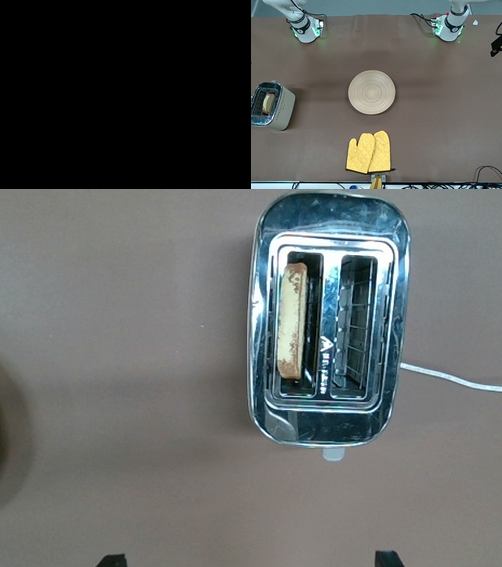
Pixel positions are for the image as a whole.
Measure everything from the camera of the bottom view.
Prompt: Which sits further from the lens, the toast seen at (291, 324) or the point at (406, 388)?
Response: point at (406, 388)

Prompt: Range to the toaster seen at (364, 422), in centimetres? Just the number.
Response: 42.0

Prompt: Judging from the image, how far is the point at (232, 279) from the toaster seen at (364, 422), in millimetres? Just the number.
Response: 280

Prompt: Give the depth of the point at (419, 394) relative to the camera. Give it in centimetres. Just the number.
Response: 59.9

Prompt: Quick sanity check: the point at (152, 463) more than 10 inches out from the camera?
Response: Yes

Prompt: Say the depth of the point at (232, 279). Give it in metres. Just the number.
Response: 0.584

